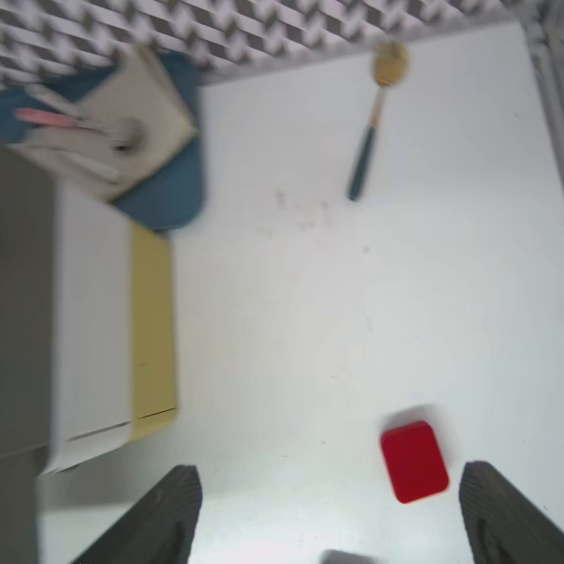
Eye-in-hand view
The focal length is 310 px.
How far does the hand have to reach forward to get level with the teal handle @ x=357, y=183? 313 mm
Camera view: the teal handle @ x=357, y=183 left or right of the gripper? right
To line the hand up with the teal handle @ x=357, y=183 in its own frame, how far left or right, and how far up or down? right: 52 mm, then up: 34 mm
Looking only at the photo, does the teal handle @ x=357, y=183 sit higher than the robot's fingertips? yes
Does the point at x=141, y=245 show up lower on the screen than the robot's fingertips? no
